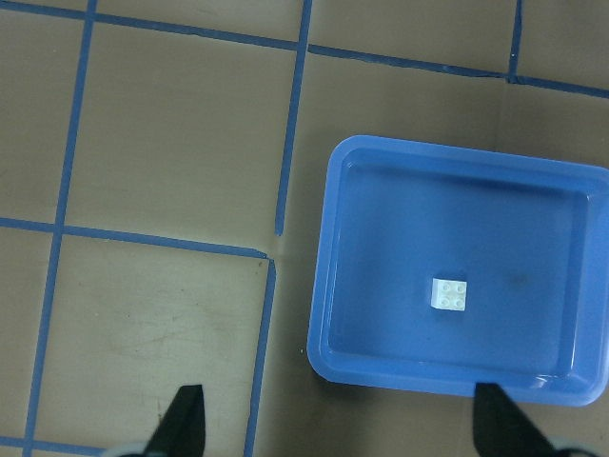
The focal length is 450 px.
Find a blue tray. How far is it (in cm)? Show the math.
Pixel: (515, 226)
Endpoints: (454, 393), (481, 151)
Span in pixels = sqrt((481 - 454)^2 + (393 - 151)^2) = 244 px
Real span: about 24.3 cm
Depth = focal length * real span / span in pixels = 450 * 24.3 / 244 = 44.8 cm
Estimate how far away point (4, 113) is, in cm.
46.9
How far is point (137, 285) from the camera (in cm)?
47.5
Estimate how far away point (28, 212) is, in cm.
47.4
